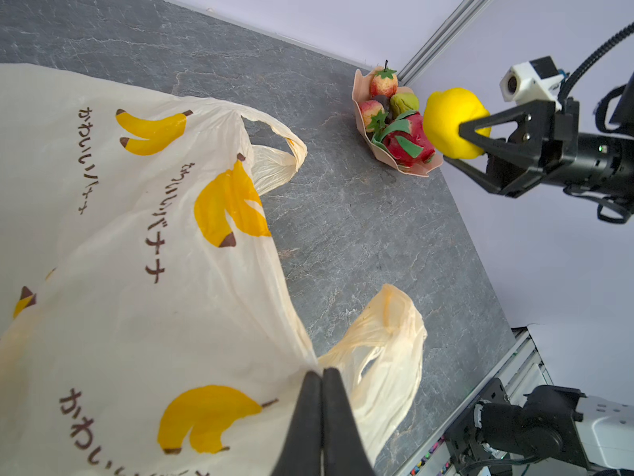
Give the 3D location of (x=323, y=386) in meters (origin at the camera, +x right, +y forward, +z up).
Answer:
(0.002, 0.085, -0.044)

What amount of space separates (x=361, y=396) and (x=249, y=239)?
3.04 inches

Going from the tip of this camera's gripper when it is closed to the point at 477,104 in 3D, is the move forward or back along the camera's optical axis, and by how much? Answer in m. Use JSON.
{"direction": "forward", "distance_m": 0.206}

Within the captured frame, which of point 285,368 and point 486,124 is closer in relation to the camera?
point 285,368

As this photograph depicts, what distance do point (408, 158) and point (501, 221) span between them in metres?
0.31

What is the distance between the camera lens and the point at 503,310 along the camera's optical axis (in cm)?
69.5

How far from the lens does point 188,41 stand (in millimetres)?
410

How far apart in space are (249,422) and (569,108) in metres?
0.37

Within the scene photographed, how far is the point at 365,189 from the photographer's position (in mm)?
519

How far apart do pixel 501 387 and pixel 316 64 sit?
0.72 metres

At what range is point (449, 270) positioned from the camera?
0.58m

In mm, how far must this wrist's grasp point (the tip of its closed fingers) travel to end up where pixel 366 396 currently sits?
27

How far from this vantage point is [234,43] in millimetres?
462

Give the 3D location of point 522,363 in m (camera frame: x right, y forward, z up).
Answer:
(0.461, 0.607, -0.263)

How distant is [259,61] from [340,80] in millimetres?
201

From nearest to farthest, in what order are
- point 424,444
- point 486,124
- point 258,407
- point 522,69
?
point 258,407 → point 486,124 → point 522,69 → point 424,444

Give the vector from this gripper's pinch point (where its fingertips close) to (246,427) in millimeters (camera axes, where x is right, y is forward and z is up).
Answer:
(-22, -5, -9)

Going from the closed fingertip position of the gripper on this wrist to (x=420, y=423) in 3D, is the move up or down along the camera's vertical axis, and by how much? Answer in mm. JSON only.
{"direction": "down", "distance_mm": 208}

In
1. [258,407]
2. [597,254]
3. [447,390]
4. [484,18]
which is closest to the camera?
[258,407]

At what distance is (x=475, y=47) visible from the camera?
666 mm

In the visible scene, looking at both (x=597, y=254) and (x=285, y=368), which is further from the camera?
(x=597, y=254)

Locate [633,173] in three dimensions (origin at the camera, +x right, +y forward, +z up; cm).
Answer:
(31.9, 27.0, 6.1)

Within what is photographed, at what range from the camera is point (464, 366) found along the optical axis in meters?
0.50

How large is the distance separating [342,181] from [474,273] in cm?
38.9

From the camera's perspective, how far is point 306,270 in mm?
384

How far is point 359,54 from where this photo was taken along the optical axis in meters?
0.67

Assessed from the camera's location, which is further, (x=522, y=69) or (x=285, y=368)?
(x=522, y=69)
